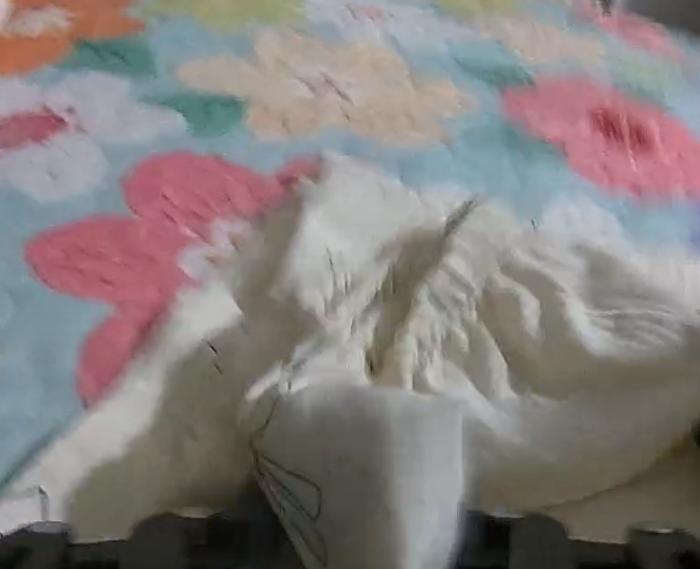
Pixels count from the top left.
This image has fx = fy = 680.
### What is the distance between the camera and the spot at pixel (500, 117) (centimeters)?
approx. 38.0cm

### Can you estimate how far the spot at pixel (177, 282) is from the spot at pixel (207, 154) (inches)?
approx. 3.4in

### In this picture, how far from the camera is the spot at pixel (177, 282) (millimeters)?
approx. 215mm

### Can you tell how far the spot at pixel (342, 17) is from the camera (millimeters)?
approx. 474mm

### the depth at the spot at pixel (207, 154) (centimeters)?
approx. 28.2cm

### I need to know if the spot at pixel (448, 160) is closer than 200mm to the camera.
nope

